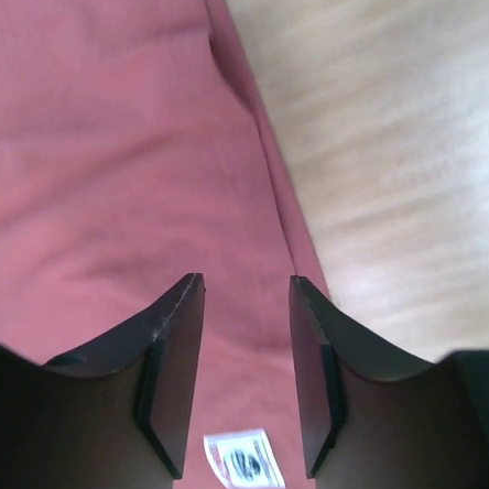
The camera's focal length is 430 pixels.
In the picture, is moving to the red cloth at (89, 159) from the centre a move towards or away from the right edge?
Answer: away from
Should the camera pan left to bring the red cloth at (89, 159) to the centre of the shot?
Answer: yes
